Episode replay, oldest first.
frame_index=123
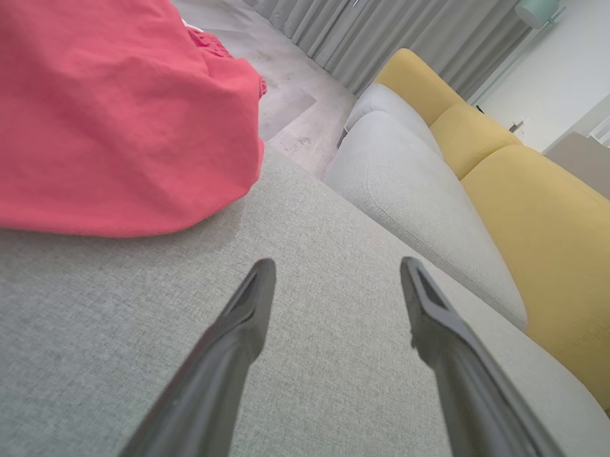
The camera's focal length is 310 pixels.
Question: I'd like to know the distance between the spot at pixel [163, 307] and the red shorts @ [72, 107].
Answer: 108 millimetres

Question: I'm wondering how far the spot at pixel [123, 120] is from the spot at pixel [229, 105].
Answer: 58 millimetres

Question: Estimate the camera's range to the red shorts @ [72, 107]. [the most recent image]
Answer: 157 millimetres

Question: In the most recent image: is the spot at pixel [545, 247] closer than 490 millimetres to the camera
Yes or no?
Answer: No

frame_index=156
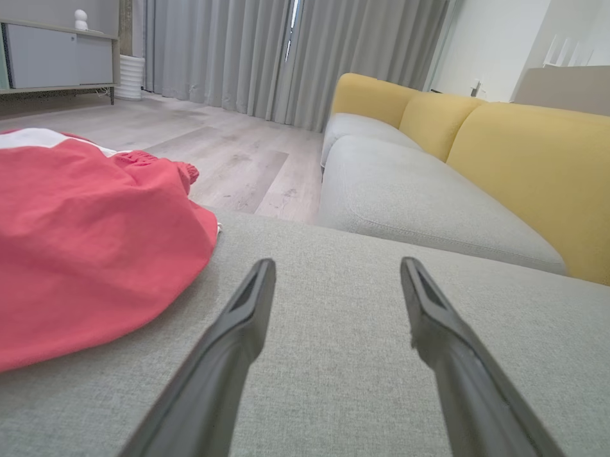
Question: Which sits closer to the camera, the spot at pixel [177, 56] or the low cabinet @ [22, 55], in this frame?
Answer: The low cabinet @ [22, 55]

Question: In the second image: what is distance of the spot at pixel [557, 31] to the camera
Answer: 1484 millimetres

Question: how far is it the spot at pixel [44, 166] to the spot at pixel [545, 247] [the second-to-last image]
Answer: 1091 millimetres

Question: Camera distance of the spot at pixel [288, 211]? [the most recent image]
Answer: 1439 millimetres

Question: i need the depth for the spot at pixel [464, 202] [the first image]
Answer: 1009 millimetres

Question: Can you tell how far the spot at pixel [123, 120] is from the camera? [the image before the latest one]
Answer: 166 millimetres

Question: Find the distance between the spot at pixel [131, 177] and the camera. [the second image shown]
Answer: 253 millimetres

